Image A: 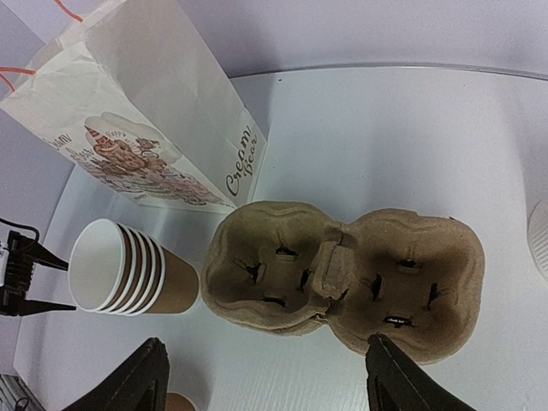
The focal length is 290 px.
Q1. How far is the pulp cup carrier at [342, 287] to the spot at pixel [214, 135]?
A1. 7.4 in

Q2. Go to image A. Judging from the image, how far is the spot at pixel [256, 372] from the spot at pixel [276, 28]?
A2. 18.3 in

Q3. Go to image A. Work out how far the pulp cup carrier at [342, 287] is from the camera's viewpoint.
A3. 7.6 in

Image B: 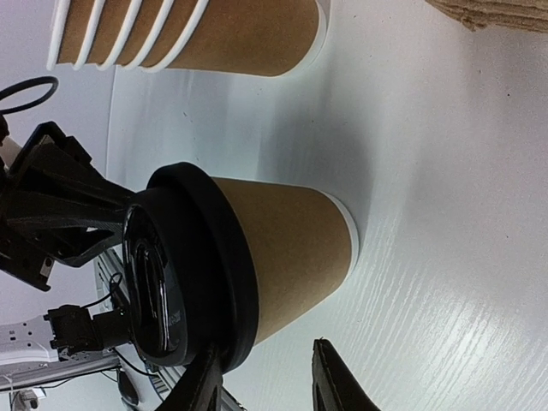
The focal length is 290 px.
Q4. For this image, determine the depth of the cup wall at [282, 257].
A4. 4.4 in

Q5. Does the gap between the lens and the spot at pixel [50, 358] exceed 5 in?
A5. yes

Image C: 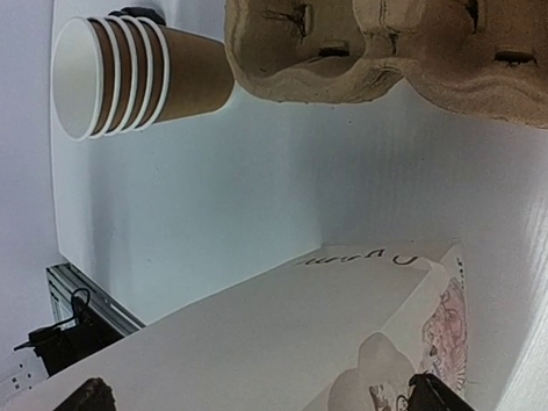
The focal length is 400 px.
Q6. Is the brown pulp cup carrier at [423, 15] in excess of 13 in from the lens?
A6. no

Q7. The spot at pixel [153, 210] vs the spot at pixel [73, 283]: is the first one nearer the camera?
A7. yes

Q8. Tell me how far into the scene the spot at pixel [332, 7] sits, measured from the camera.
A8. 8.7 in

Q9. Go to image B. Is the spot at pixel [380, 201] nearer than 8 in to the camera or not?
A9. yes

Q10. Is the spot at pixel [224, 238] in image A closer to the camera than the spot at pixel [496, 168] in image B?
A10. no

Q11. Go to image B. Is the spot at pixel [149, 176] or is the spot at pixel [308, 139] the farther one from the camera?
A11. the spot at pixel [149, 176]

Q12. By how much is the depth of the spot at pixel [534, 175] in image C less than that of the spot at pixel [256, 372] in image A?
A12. 2.9 in

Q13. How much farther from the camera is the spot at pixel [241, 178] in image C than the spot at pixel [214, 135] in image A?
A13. 2.8 in

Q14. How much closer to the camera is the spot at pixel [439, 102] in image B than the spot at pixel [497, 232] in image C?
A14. 4.3 in

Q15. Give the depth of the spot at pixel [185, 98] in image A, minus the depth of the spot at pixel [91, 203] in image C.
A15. -12.9 in

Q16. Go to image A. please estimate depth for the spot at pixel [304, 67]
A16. 18.0 in

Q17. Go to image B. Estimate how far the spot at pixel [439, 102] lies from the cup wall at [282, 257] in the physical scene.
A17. 4.0 in

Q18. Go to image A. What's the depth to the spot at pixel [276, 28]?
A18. 15.5 in

